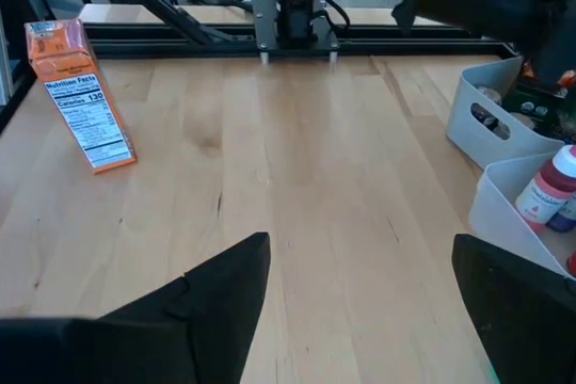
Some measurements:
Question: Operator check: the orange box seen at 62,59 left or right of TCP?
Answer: Left, no doubt.

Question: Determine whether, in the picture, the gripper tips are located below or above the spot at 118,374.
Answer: In the picture, the gripper tips are above the spot at 118,374.

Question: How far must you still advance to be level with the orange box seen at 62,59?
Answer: 19.3 centimetres from the fingertips.

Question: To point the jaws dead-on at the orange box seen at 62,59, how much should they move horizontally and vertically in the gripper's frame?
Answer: It's 22.4 centimetres to the left and 5.7 centimetres up in the gripper's frame.

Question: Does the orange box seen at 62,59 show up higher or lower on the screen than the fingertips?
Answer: The orange box seen at 62,59 is higher in the image.

